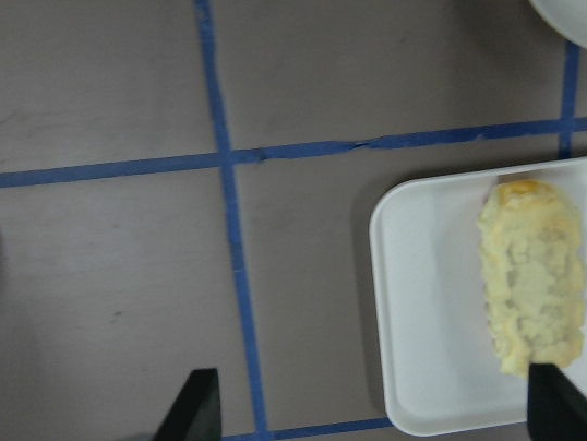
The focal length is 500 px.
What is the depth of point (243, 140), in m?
0.339
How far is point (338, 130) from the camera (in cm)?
34.1
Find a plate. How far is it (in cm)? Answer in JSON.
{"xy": [445, 384], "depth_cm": 41.4}
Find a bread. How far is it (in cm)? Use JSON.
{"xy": [528, 221], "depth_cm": 33.0}
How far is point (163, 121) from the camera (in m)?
0.331
